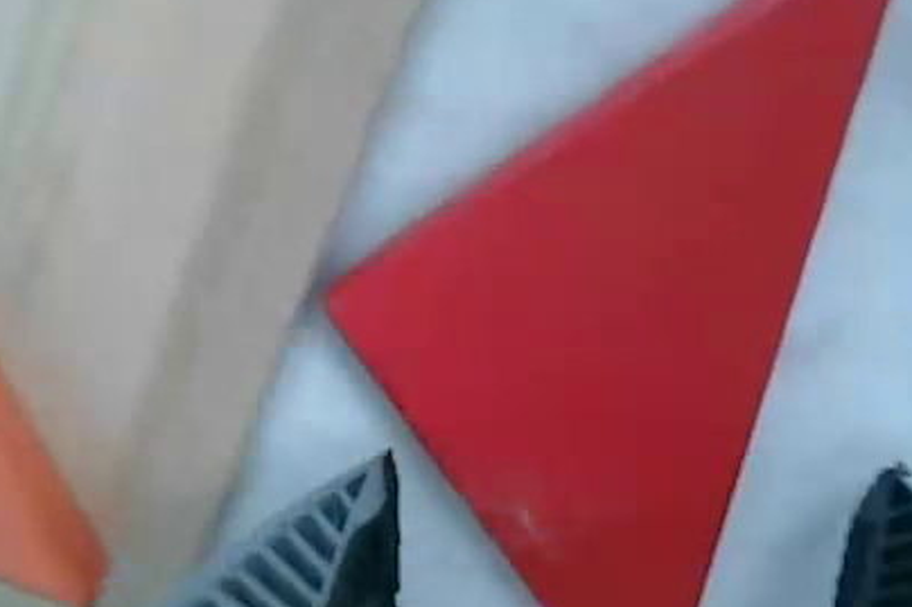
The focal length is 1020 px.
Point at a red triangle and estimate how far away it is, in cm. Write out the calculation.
Location: (637, 312)
Edges: (427, 214), (785, 326)
Span in pixels = sqrt((785 - 427)**2 + (326 - 214)**2) = 375 px
Real span ~ 4.1 cm
Depth = focal length * real span / span in pixels = 1020 * 4.1 / 375 = 11.2 cm
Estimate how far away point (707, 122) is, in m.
0.105
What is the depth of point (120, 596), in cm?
12.9
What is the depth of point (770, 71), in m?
0.104
